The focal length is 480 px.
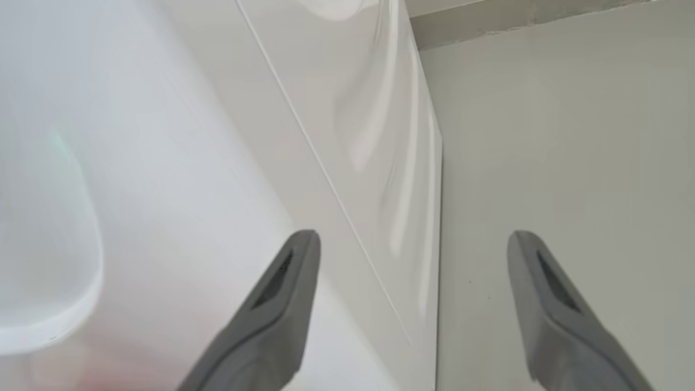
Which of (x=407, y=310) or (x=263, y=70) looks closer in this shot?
(x=263, y=70)

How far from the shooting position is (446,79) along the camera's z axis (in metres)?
0.91

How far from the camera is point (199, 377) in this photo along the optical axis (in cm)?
7.2

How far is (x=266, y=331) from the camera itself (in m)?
0.08

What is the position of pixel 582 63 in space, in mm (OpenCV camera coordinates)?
(402, -227, 785)

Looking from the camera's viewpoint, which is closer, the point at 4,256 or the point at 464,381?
the point at 4,256

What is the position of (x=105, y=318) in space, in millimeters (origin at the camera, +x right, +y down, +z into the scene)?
(-152, 78, 318)

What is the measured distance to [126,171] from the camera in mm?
218

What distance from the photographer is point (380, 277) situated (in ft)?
1.12

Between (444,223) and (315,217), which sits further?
(444,223)

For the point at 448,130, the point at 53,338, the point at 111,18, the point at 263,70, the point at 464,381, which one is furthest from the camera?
the point at 448,130

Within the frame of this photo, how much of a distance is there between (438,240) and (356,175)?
0.31m

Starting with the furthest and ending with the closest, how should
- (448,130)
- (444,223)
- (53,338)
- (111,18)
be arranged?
(448,130), (444,223), (53,338), (111,18)

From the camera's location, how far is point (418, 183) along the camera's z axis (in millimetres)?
515

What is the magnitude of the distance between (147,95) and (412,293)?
29.7cm

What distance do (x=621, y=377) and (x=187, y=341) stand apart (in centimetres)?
30.3

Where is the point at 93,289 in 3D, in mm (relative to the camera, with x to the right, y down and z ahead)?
(-150, 56, 300)

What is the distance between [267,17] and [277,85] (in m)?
0.03

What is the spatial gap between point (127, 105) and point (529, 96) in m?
0.71

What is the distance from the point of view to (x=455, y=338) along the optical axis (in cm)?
49.8

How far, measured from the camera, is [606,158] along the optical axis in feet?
2.00

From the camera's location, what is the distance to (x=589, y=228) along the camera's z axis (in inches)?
21.16

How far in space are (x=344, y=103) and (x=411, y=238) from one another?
0.558ft
